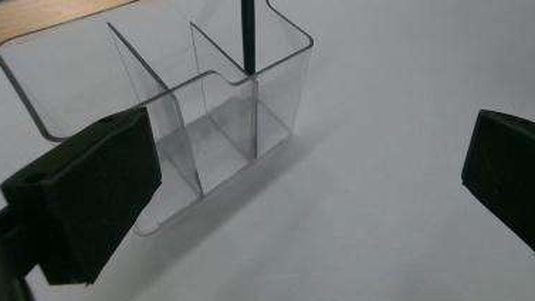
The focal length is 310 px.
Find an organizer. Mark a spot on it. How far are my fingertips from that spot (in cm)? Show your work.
Where the fingertips would meet: at (307, 134), depth ≈ 10.8 cm
Organizer: at (190, 80), depth ≈ 12.2 cm
Ahead = object depth − fingertip depth = 12.2 − 10.8 = 1.4 cm
Right of the fingertips ≈ -4.5 cm
Down from the fingertips ≈ -2.2 cm
Distance = √(ahead² + right² + down²) = √(1.4² + (-4.5)² + (-2.2)²) = 5.2 cm
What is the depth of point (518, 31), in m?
0.36
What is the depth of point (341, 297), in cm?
17.9
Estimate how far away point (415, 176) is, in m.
0.23
